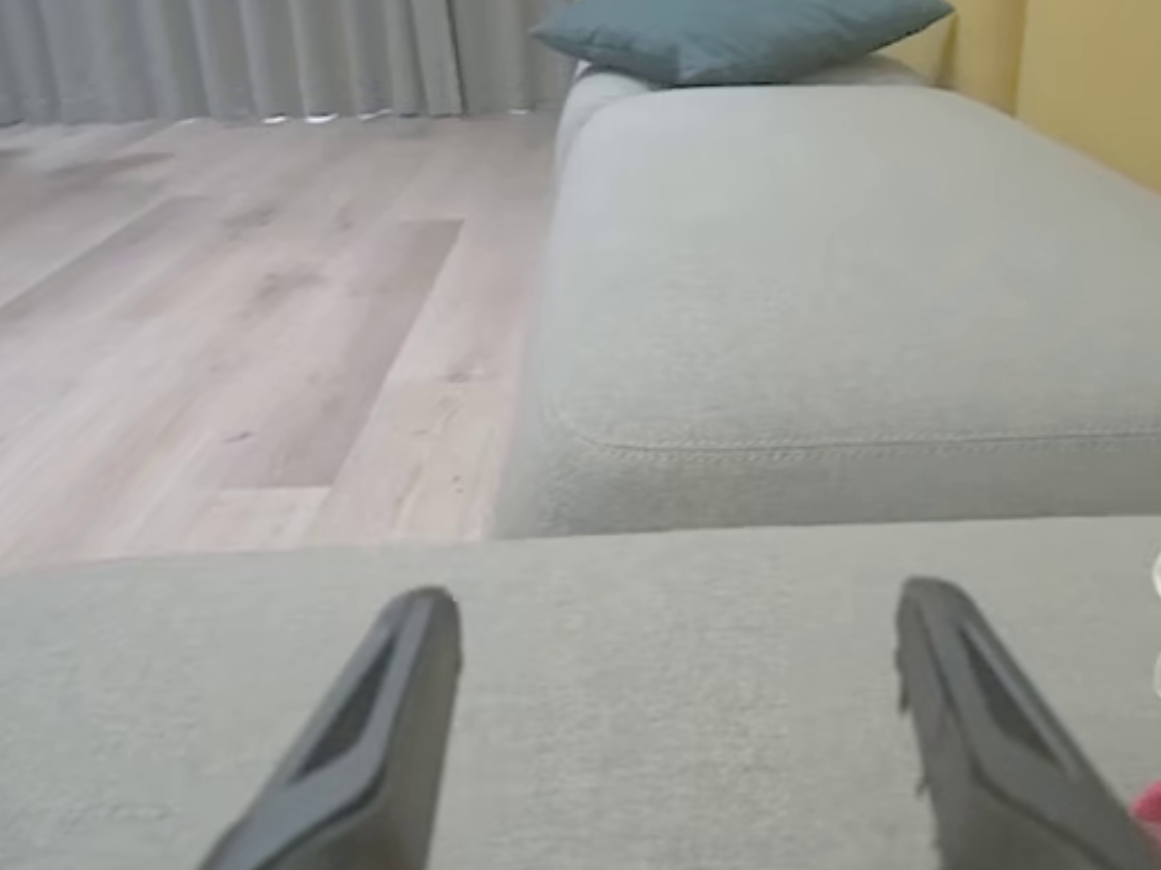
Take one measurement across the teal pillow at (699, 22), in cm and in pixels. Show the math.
True size ~ 63.8 cm
Opposite edges: (535, 27), (947, 16)
Size in the image = sqrt((947 - 535)**2 + (27 - 16)**2) = 412 px
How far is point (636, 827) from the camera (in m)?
0.272
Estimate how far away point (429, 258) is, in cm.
207.1
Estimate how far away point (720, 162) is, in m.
1.027
